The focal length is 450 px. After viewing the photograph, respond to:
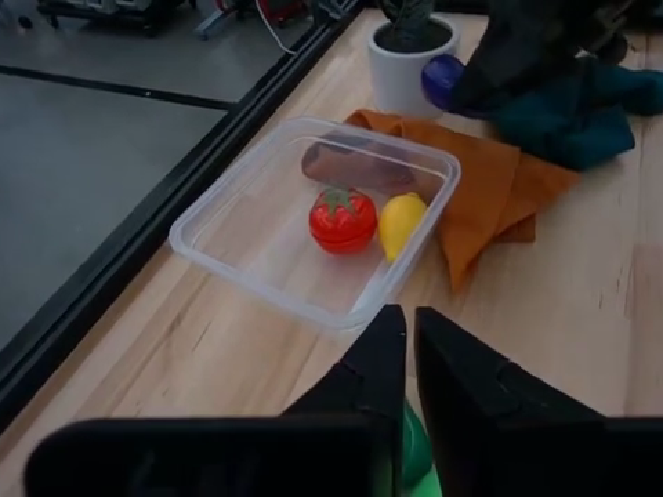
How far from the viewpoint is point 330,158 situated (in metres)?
0.413

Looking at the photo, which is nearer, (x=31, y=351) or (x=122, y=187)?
(x=31, y=351)

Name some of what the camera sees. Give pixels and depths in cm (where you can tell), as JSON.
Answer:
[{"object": "red toy tomato", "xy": [343, 220], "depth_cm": 33.9}, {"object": "orange cloth", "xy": [497, 187], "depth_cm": 32.9}, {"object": "clear plastic rectangular tupperware", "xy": [235, 249]}]

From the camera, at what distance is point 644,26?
53.5 cm

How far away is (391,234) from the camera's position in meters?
0.339

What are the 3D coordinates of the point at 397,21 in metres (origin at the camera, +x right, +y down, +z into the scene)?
(0.065, -0.225, 0.439)

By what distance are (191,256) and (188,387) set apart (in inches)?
3.70

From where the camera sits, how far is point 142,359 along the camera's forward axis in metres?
0.347

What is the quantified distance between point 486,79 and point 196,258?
236 millimetres

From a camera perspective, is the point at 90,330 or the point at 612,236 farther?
the point at 90,330

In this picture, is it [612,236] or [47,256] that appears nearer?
[612,236]

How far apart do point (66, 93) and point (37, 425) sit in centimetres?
291.3

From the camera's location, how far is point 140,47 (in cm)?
303.3

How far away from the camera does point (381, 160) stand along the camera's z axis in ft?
1.238

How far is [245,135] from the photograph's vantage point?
1.631 ft

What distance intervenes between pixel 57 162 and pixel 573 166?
2454 millimetres

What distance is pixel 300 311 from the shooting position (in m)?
0.272

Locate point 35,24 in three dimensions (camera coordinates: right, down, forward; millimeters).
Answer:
(-2196, -1673, 3520)
